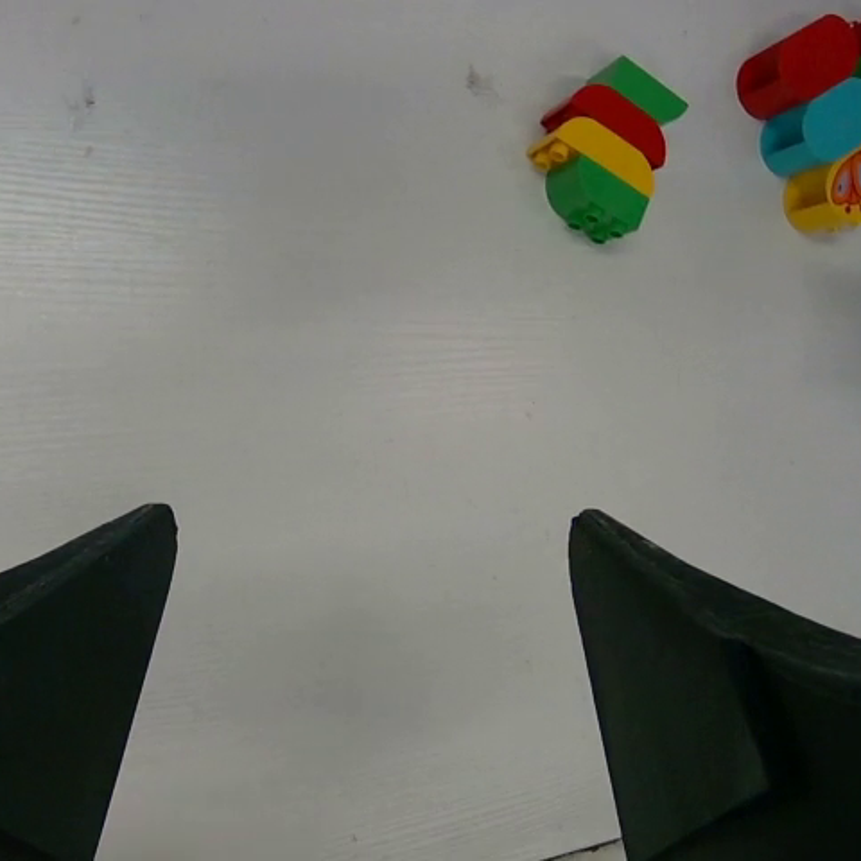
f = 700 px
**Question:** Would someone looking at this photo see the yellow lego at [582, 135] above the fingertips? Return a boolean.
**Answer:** true

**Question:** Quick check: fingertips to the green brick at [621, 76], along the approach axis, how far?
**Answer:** 11.5in

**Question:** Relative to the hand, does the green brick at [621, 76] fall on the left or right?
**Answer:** right

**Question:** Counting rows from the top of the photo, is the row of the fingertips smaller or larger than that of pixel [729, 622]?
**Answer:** smaller

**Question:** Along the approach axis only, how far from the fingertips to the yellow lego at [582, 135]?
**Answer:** 10.3in

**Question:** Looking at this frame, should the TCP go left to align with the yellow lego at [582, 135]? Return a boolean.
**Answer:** false

